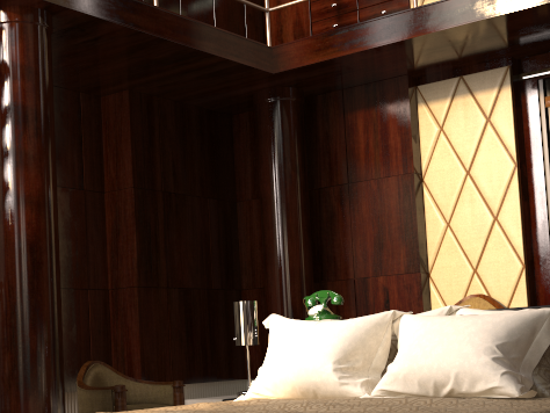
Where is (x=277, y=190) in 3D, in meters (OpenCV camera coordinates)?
(0.02, -0.10, 6.47)

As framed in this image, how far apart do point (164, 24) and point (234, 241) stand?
202 centimetres

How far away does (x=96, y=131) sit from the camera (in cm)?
639

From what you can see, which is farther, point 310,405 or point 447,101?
point 447,101

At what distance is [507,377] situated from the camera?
2893 millimetres

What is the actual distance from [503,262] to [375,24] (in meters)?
1.56

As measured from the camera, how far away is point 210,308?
6.72m

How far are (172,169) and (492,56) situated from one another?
2.06 meters

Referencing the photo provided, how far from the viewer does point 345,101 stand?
6.69 metres

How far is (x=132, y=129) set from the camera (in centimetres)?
632

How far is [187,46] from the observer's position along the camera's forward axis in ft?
18.3

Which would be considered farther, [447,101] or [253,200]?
[253,200]

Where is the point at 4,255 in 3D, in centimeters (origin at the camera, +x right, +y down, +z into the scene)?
(-123, 22, 461)

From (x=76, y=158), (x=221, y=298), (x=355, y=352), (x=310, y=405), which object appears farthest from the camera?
(x=221, y=298)

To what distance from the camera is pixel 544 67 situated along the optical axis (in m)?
6.20

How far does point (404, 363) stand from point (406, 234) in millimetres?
3315

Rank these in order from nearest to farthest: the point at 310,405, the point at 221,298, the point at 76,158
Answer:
the point at 310,405
the point at 76,158
the point at 221,298

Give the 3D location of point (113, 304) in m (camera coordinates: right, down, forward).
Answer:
(-1.00, 0.60, 6.26)

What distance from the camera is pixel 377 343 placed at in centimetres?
330

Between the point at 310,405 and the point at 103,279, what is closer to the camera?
the point at 310,405

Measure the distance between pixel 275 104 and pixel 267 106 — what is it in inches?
2.1

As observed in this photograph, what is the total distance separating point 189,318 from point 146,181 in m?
0.92

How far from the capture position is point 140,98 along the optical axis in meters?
6.42
